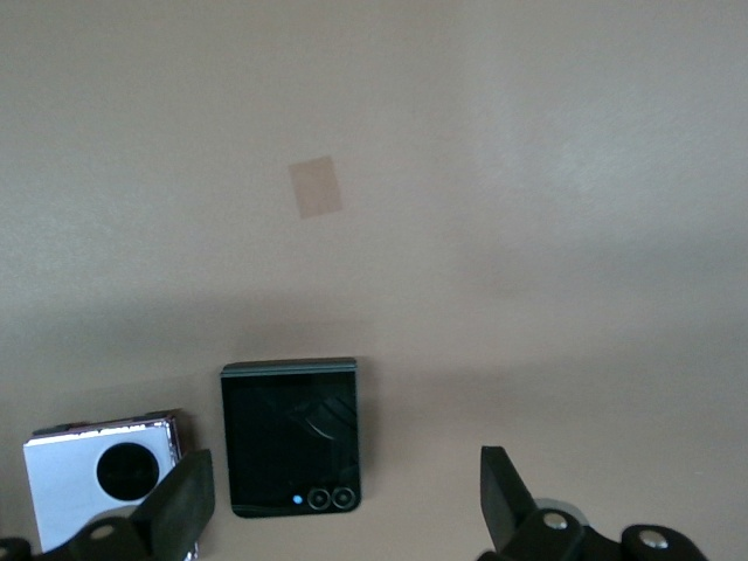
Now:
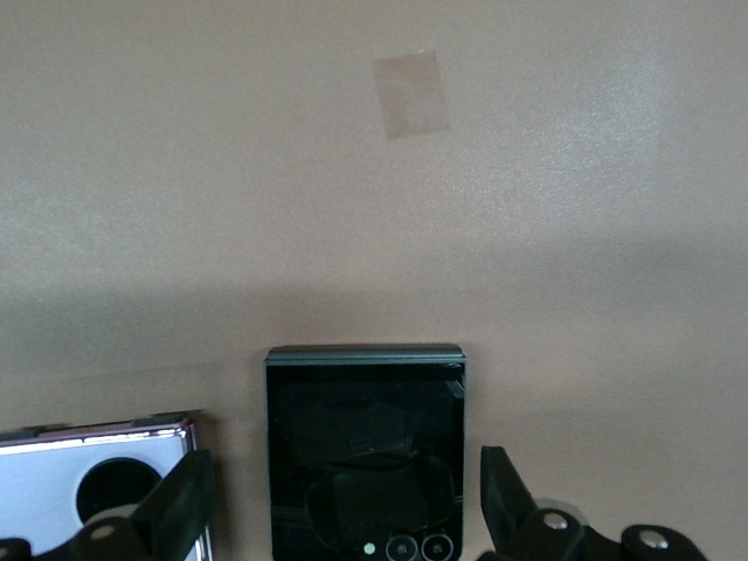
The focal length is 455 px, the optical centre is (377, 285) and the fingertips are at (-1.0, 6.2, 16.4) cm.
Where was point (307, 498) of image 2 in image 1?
[253, 467]
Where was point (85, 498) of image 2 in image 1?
[103, 471]
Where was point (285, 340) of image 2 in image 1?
[235, 357]
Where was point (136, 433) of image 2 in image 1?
[135, 425]
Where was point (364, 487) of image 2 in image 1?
[291, 457]
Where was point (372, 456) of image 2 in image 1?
[296, 435]
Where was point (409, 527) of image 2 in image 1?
[323, 484]
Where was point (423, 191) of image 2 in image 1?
[327, 254]
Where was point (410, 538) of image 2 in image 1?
[325, 491]
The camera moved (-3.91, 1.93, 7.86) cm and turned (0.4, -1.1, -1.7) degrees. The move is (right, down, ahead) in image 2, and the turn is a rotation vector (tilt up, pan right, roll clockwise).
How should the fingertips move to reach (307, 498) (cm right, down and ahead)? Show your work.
In image 1: (253, 467)
Lens distortion: small
Corrected for the turn = (253, 467) rotated by (-0.4, 1.1, 1.7) degrees = (257, 466)
Disparity in x = 257 - 307 = -50 px
Pixels from centre = 257 - 377 = -120 px
Depth = (focal length · move right - pixels from centre · move ahead) / disparity = (455 · (-3.91) - (-120) · 7.86) / (-50) = (-1779.05 - (-943.2)) / (-50) = -835.85 / (-50) = 16.7 cm
Right of the camera = (x - centre x) · depth / focal length = (307 - 377) · 16.7 / 455 = -2.6 cm
Down from the camera = (y - centre y) · depth / focal length = (498 - 285) · 16.7 / 455 = 7.8 cm
From the fingertips = (right, down, depth) - fingertips = (-2.6, 7.8, 16.7) - (-1.0, 6.2, 16.4) = (-1.6, 1.6, 0.3) cm
Between the fingers? maybe
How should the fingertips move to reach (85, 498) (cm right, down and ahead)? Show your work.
In image 1: (103, 471)
Lens distortion: small
Corrected for the turn = (103, 471) rotated by (-0.4, 1.1, 1.7) degrees = (109, 465)
Disparity in y = 465 - 498 = -33 px
Pixels from centre = 465 - 285 = 180 px
Depth = (focal length · move down - pixels from centre · move ahead) / disparity = (455 · 1.93 - 180 · 7.86) / (-33) = (878.15 - 1414.8) / (-33) = -536.65 / (-33) = 16.3 cm
Right of the camera ≈ -10.6 cm
Down from the camera ≈ 7.7 cm
From the fingertips = (right, down, depth) - fingertips = (-10.6, 7.7, 16.3) - (-1.0, 6.2, 16.4) = (-9.6, 1.5, -0.1) cm
Between the fingers? no
